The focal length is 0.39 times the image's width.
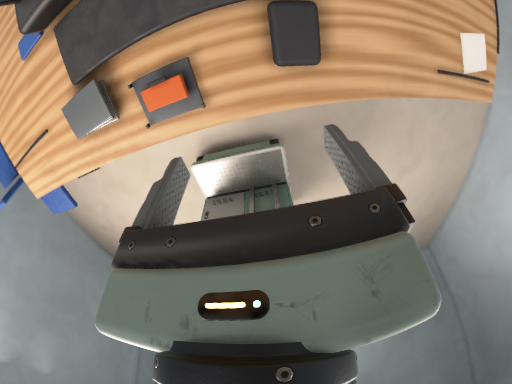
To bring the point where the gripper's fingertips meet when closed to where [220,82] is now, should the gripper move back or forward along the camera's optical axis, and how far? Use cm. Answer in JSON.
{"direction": "forward", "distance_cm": 19.7}

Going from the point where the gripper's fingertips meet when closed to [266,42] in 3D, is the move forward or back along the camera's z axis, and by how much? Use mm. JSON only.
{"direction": "forward", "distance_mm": 147}

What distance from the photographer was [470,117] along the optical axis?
97.6 centimetres

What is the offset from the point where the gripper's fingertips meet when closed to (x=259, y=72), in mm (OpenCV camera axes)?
(10, -196, 186)

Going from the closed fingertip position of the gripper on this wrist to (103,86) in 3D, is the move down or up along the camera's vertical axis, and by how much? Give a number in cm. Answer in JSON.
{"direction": "up", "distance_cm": 19.7}

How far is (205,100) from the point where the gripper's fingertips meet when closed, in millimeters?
287

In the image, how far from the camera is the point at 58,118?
34.0cm

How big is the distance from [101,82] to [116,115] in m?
0.088

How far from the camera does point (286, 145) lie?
1268mm

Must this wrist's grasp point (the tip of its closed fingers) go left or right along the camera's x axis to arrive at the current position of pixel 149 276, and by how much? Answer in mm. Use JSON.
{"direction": "left", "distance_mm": 32}

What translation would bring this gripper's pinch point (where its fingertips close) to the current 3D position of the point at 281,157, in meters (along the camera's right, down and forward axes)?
(0.151, -0.168, 0.994)

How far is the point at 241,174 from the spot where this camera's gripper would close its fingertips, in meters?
1.075

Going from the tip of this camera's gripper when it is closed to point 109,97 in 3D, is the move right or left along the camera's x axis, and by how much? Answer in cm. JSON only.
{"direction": "left", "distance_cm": 31.9}

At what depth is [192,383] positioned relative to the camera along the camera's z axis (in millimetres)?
25

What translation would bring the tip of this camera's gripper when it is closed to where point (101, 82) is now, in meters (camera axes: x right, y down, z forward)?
(-0.330, -0.204, 0.145)

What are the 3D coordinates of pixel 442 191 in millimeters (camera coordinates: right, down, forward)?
(2106, -6, 1568)

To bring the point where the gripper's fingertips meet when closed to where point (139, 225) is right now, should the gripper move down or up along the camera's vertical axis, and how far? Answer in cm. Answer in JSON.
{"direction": "down", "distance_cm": 5.0}

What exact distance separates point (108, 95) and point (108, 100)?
0.038ft

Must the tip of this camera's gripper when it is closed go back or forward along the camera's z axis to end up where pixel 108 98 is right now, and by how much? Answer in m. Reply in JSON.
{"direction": "forward", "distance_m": 0.173}
